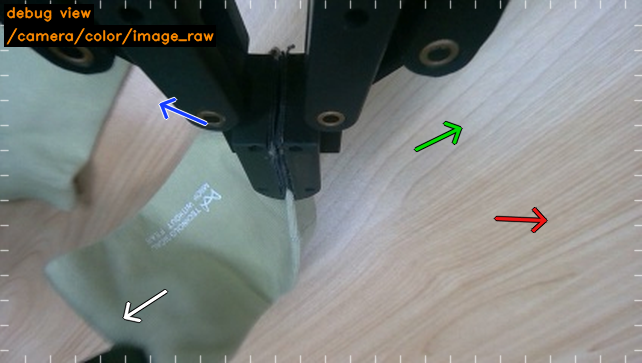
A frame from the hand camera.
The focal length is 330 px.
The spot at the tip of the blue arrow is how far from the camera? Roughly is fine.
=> 6 inches
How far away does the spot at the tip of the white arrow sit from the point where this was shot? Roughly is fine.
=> 5 inches
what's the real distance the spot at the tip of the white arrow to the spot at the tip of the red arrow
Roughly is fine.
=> 8 inches
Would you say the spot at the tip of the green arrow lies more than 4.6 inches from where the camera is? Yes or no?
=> yes
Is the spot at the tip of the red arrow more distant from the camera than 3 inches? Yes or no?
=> yes
